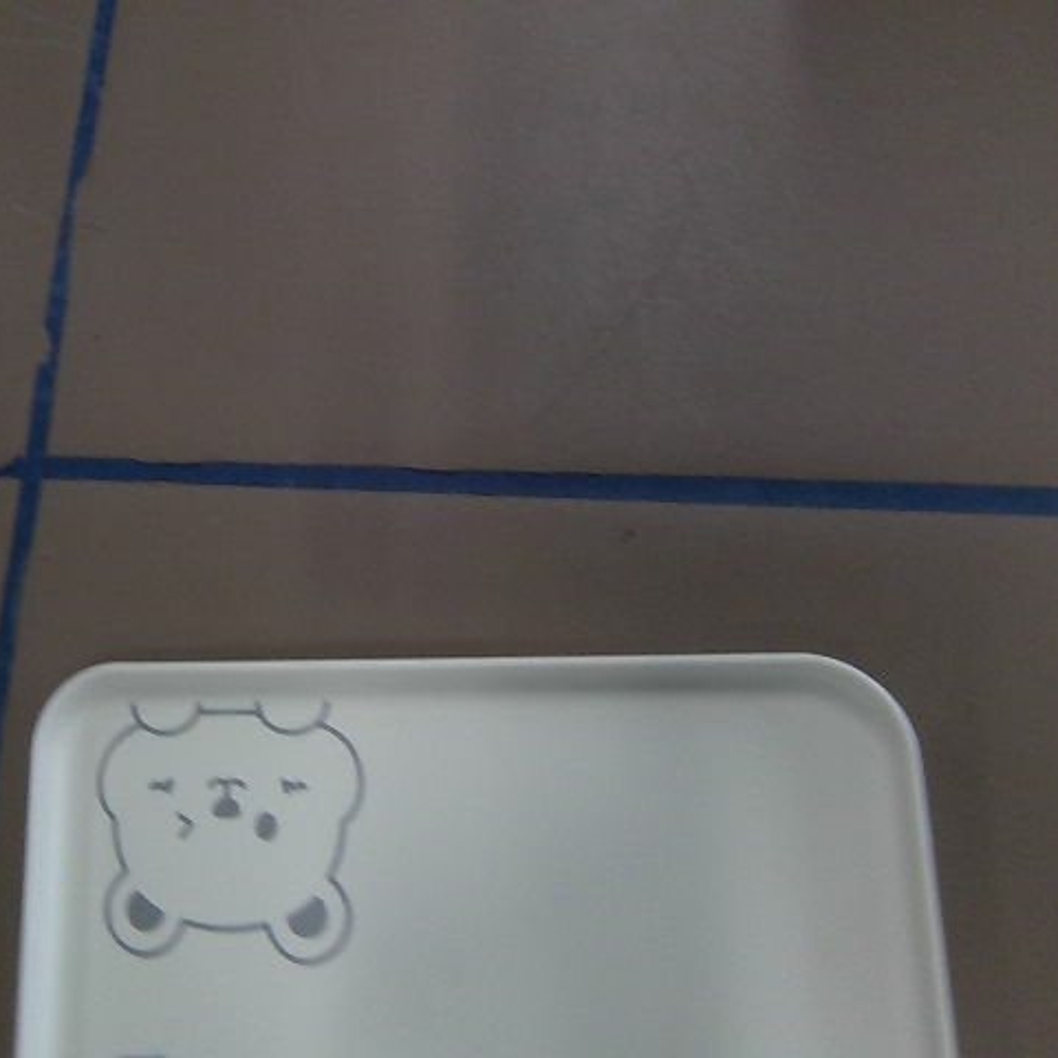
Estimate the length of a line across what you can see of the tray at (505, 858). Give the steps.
True size: about 29.9 cm
Edge pixels: (27, 856), (931, 856)
Apparent size = 931 - 27 = 904 px
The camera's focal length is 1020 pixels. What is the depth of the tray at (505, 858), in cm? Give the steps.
Depth = focal length * true size / apparent size = 1020 * 29.9 / 904 = 33.7 cm
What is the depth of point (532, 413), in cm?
38.5
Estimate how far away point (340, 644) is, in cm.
37.3
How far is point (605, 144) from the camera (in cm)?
40.9
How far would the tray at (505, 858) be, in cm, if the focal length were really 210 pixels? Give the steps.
Depth = focal length * true size / apparent size = 210 * 29.9 / 904 = 6.9 cm
